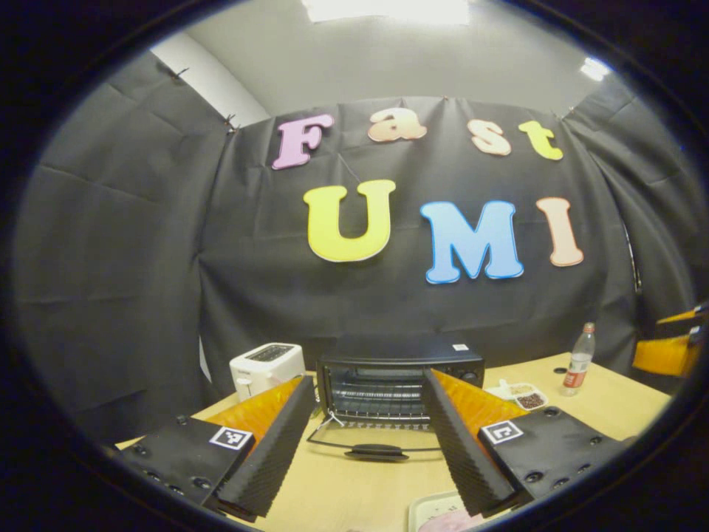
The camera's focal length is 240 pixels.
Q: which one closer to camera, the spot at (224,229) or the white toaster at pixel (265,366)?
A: The white toaster at pixel (265,366)
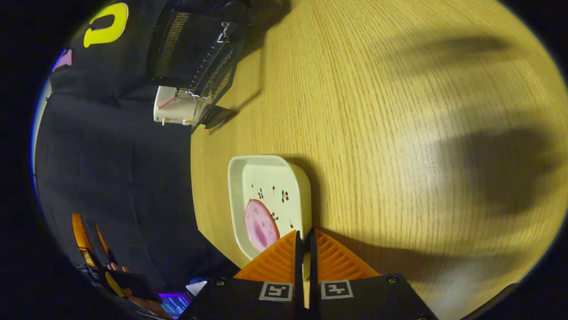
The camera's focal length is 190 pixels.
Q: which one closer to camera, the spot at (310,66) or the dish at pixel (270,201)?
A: The spot at (310,66)
